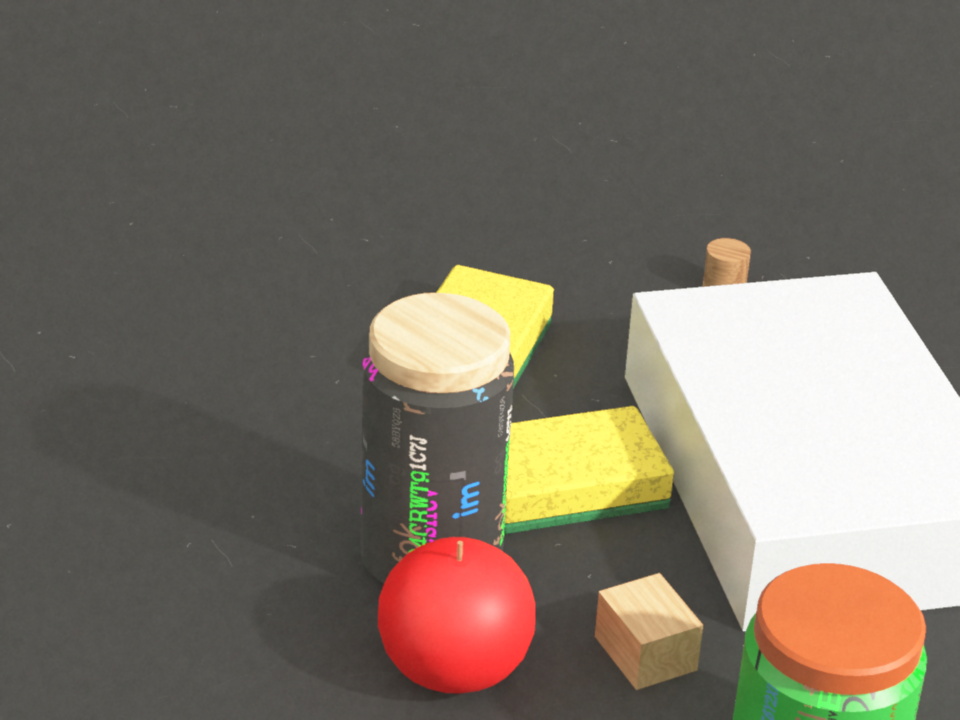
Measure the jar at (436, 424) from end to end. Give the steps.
Physical span ≈ 12.1 cm
Endpoints: (435, 539), (439, 293)
Span in pixels = √((439 - 435)² + (539 - 293)²) = 246 px
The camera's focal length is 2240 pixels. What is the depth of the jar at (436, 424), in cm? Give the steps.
Depth = focal length · physical span / span in pixels = 2240 · 12.1 / 246 = 110.2 cm
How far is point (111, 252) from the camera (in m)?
1.392
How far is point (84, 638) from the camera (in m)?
1.103
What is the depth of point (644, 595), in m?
1.103
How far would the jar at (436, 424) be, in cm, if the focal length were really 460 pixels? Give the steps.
Depth = focal length · physical span / span in pixels = 460 · 12.1 / 246 = 22.6 cm
